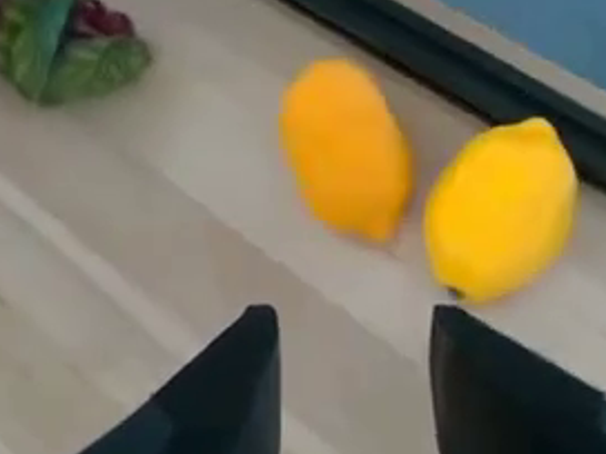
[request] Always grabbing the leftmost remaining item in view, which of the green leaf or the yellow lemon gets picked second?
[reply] the yellow lemon
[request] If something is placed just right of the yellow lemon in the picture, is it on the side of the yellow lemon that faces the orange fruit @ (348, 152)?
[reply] no
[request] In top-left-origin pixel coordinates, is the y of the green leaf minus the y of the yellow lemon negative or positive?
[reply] negative
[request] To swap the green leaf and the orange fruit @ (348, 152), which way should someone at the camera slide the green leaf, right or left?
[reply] right
